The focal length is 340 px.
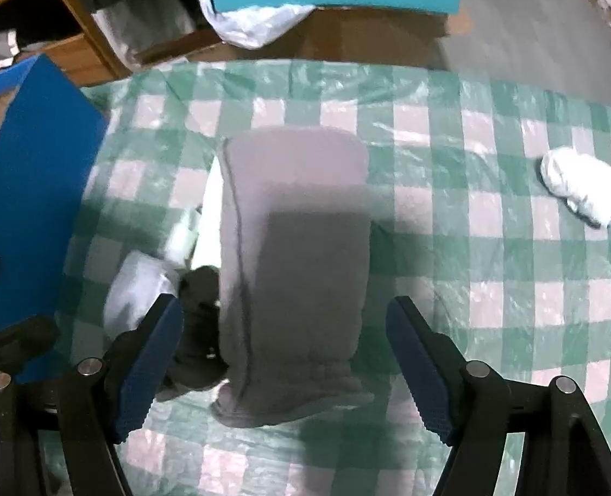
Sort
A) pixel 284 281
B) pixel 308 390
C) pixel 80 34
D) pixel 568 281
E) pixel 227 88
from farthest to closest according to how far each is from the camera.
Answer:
pixel 80 34
pixel 227 88
pixel 568 281
pixel 284 281
pixel 308 390

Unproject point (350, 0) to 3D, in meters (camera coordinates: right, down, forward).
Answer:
(0.066, -0.324, 0.353)

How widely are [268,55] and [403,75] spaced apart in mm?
326

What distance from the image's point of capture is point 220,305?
0.197 metres

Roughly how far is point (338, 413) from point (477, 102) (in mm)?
265

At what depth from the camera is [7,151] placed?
16.0cm

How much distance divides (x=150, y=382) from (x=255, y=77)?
10.15 inches

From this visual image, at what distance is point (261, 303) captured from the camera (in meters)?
0.182

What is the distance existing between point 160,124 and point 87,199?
9.6cm

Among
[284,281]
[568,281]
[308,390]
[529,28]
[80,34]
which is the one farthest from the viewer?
[529,28]

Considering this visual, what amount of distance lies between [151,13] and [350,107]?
65.2 cm

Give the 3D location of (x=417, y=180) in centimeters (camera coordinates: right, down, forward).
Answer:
(8.6, -5.0, 24.3)

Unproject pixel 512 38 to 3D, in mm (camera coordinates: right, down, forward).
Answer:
(640, -599, 713)

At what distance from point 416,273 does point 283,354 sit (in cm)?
11.6

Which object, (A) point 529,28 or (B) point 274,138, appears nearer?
(B) point 274,138

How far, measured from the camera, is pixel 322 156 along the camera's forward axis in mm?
236

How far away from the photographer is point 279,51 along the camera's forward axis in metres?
0.470

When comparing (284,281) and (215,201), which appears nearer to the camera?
(284,281)

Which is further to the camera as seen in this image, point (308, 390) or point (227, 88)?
point (227, 88)

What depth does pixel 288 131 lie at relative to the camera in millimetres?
247

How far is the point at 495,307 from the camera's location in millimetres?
217

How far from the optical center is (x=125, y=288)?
0.190m

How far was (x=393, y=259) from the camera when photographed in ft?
0.767
